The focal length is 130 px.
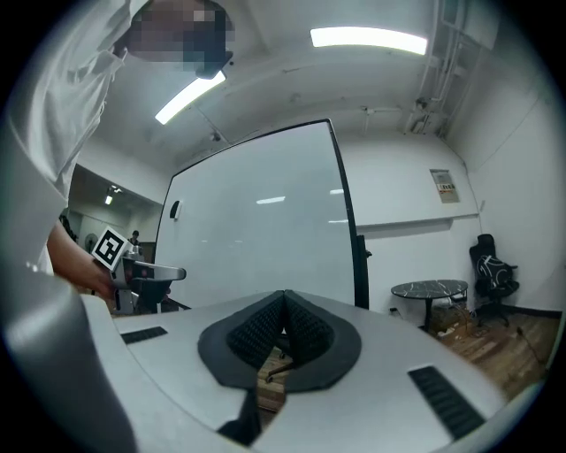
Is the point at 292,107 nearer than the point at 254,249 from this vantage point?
No

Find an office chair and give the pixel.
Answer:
[491,265]

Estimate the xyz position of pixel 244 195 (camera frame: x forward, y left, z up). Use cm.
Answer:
(58.6, 17.9, 13.8)

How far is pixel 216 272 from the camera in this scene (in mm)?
543

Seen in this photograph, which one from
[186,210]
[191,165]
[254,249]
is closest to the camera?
[254,249]

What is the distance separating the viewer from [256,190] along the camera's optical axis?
0.572 m

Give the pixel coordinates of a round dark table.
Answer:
(430, 291)

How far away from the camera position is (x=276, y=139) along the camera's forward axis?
62.3 centimetres

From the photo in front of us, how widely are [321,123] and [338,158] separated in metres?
0.261

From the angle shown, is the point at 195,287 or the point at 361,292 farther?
the point at 195,287

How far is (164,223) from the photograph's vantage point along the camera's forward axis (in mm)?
753

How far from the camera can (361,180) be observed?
1.658 m

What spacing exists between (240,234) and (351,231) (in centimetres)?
42.7

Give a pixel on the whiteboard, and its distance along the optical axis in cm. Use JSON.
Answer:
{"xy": [256, 239], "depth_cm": 51.0}

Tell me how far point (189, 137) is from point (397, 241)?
379.8cm

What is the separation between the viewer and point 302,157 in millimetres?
546

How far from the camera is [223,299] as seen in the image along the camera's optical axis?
0.497 metres

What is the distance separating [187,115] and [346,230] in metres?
2.742

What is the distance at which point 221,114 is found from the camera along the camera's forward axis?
1736 mm

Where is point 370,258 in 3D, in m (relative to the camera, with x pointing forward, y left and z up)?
(1.466, -1.087, -0.418)
